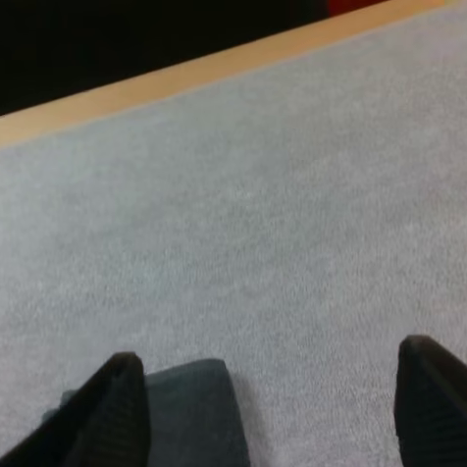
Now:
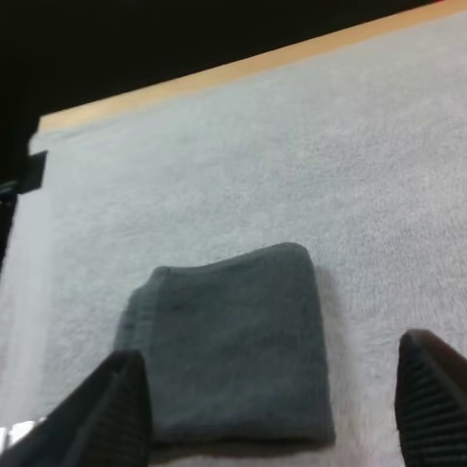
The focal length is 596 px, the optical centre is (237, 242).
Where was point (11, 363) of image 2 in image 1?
out of view
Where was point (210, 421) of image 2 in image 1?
out of view
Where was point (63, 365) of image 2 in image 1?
out of view
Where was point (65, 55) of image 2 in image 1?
out of view
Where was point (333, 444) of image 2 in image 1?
out of view
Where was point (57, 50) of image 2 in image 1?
out of view
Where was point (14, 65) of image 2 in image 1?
out of view
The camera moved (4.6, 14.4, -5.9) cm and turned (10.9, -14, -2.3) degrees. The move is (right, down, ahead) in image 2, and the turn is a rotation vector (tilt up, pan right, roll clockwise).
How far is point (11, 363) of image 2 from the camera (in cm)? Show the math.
Same point in image 1: out of view, so can't triangulate
Estimated depth ≈ 39.2 cm
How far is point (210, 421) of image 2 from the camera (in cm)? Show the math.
Same point in image 1: out of view, so can't triangulate
Estimated depth ≈ 28.8 cm
